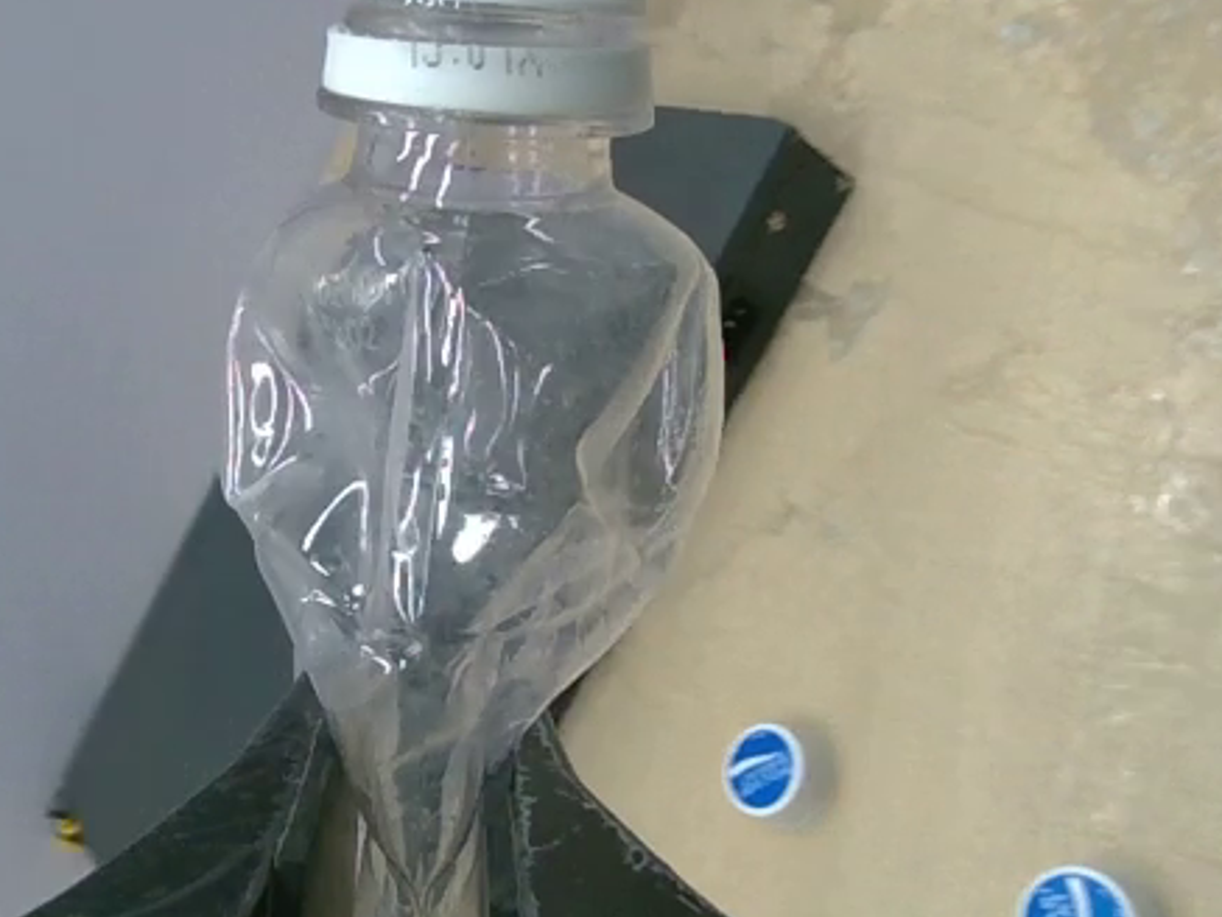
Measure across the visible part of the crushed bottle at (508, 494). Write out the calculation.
Real size: about 4.8 cm
Endpoints: (225, 494), (703, 494)
Size in pixels = 703 - 225 = 478 px
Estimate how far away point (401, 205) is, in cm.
11.0
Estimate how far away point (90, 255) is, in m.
0.72
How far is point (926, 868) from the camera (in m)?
0.34
